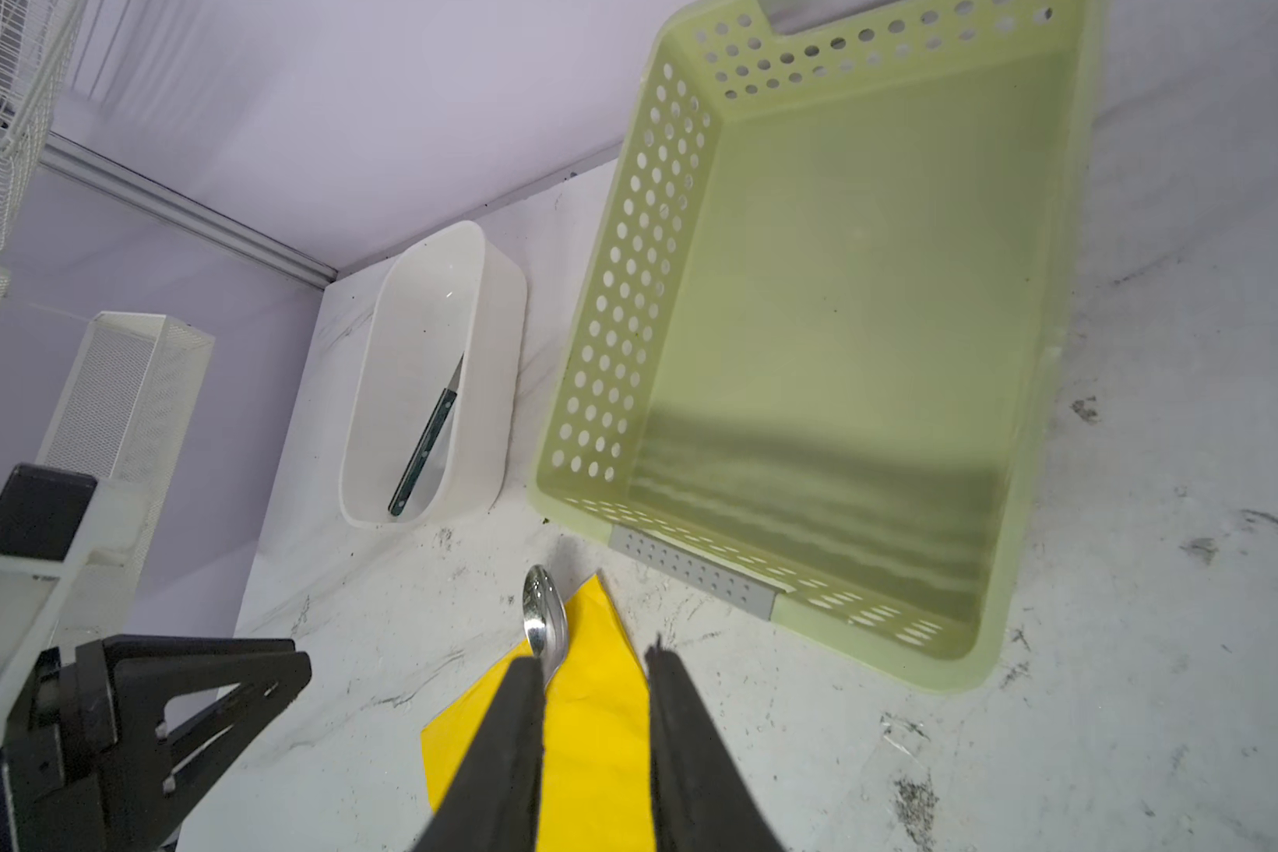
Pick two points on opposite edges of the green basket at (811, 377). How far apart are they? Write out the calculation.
True size ≈ 21.7 cm
Edge pixels: (603, 218), (1065, 318)
Size in pixels = √((1065 - 603)² + (318 - 218)²) = 473 px
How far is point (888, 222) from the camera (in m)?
0.286
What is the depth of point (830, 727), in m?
0.243
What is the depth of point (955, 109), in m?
0.279
